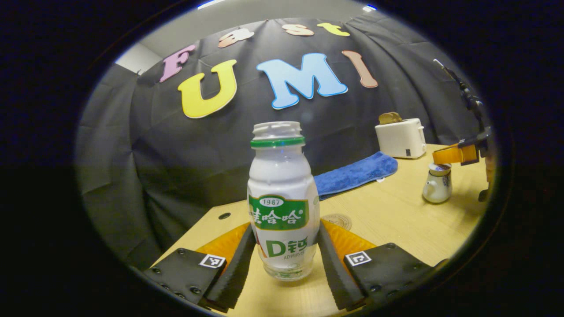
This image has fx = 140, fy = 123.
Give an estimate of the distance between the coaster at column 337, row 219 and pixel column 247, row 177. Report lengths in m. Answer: 0.422 m
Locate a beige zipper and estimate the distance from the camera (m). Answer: There isn't a beige zipper in this view.
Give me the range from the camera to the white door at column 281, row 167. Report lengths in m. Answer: No white door in view, so I can't say.
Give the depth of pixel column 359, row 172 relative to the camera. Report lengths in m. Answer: 0.432 m
